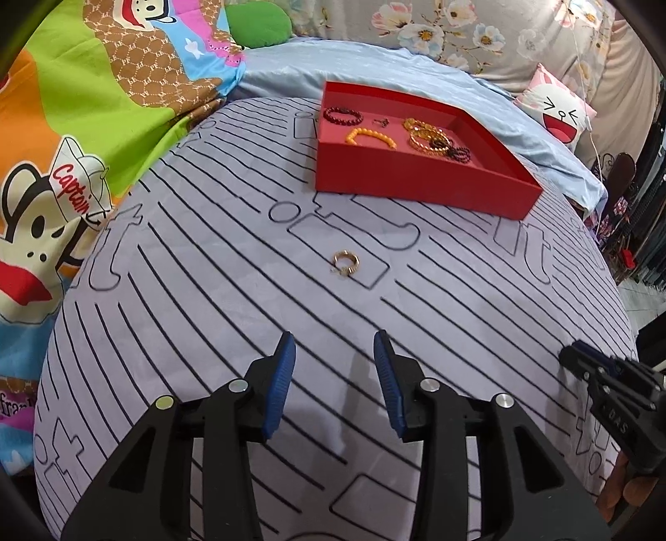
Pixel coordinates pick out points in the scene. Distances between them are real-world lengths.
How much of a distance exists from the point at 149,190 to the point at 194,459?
0.238m

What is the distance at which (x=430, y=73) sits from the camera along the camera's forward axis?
0.687 meters

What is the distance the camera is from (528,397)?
12.6 cm

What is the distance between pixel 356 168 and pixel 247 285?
12.3 cm

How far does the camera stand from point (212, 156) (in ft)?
0.786

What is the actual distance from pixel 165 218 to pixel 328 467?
0.709 feet

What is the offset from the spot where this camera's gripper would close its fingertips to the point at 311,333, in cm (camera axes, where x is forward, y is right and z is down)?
(1.4, -1.3, 0.2)

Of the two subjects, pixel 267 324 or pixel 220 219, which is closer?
pixel 267 324

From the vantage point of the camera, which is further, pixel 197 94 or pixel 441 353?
pixel 197 94

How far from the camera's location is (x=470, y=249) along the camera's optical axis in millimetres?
198

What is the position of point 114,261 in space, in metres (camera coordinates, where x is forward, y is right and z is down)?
(0.149, -0.176, -0.007)

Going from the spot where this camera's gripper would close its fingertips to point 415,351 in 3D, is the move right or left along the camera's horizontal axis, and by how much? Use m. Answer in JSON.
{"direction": "right", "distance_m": 0.050}

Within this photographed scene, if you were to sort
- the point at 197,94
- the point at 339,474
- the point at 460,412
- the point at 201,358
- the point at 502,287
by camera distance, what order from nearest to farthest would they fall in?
the point at 460,412
the point at 339,474
the point at 201,358
the point at 502,287
the point at 197,94

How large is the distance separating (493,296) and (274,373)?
173 mm

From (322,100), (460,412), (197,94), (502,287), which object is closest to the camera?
(460,412)

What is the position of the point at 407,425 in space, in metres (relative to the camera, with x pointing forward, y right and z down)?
(0.063, 0.022, 0.045)

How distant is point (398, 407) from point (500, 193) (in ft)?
0.757

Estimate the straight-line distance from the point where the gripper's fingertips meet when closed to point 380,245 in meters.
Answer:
0.086

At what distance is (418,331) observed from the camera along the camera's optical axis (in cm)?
15.2

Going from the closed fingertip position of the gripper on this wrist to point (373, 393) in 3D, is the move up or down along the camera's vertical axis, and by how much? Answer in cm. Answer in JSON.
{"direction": "down", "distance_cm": 3.2}

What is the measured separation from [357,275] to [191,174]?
196 mm

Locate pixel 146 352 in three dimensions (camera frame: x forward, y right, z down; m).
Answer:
(0.120, -0.114, 0.050)

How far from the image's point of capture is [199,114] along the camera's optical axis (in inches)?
12.76

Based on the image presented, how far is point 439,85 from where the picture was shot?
1.721 feet

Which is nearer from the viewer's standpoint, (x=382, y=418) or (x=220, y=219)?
(x=382, y=418)

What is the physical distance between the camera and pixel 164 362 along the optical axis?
0.119 meters

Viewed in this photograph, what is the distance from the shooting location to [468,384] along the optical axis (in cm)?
13.3
